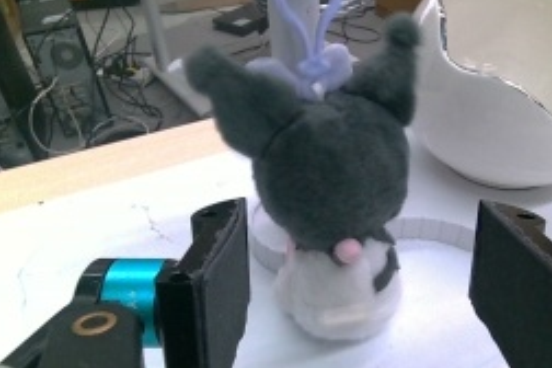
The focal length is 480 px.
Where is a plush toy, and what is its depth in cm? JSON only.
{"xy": [320, 139], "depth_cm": 16.2}
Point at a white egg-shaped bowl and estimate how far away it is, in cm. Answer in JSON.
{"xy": [539, 66], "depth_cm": 30.0}
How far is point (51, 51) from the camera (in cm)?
135.7
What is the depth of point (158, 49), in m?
1.652
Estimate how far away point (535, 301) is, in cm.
8.1
